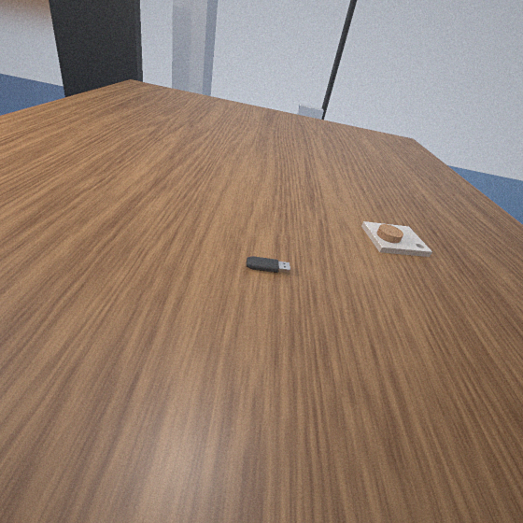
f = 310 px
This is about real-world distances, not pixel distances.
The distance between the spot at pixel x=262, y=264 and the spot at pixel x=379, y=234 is 18.0 centimeters.
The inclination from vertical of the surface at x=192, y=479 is 90 degrees.
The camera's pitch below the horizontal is 36 degrees.
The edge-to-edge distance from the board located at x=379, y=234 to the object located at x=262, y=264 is 13.4 centimeters.
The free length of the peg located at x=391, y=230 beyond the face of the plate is 0.9 centimeters.
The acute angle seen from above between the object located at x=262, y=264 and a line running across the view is 1 degree.
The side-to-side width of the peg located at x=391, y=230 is 3.1 centimeters.
